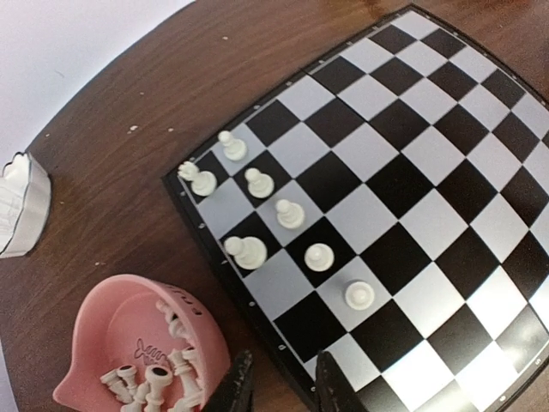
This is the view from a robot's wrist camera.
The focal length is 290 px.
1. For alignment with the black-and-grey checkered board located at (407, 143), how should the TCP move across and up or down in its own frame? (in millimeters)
right 79 mm, up 57 mm
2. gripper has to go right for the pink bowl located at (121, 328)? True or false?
false
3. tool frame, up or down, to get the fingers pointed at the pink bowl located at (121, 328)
down
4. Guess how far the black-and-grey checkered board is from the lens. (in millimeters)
~173 mm
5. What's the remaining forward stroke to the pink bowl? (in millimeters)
~76 mm
